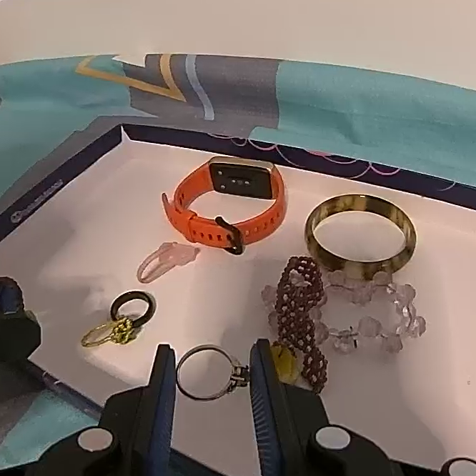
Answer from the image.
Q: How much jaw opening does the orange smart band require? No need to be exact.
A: 68 mm
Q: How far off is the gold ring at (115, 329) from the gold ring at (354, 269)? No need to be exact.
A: 121 mm
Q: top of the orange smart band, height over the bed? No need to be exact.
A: 21 mm
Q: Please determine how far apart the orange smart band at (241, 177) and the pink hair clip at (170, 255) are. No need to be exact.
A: 69 mm
